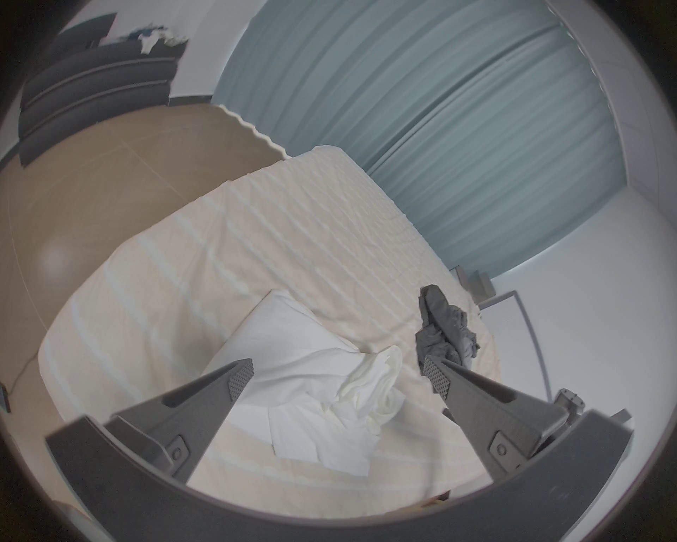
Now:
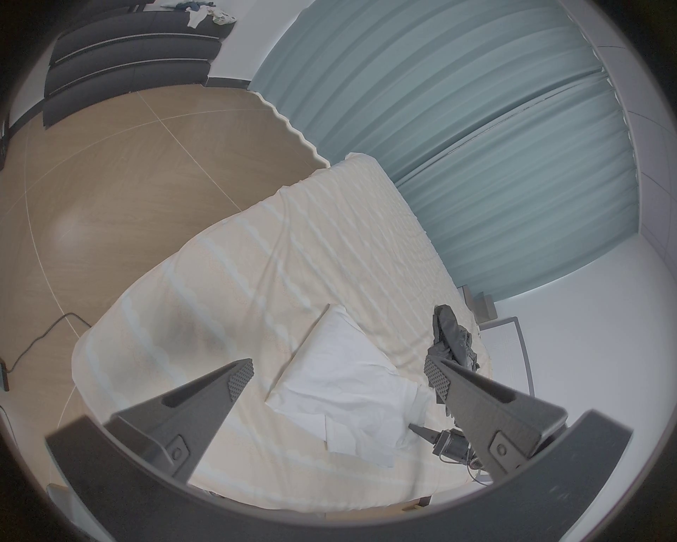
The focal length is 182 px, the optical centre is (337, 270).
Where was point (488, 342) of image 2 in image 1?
[489, 320]
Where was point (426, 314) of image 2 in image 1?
[410, 296]
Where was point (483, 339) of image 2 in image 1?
[484, 318]
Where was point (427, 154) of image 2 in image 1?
[396, 135]
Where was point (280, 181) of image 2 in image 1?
hidden
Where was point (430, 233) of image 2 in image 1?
[413, 216]
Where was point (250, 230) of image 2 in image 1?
[183, 222]
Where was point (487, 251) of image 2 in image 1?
[474, 226]
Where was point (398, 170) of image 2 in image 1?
[369, 157]
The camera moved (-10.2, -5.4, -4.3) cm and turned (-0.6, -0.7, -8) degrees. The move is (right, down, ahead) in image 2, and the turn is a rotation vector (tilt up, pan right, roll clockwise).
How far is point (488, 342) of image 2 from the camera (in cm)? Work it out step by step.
Same point in image 1: (489, 320)
Lens distortion: too large to triangulate
Depth by eye ≈ 143.5 cm
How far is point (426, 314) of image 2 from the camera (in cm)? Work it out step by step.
Same point in image 1: (410, 296)
Lens distortion: too large to triangulate
Depth by eye ≈ 71.6 cm
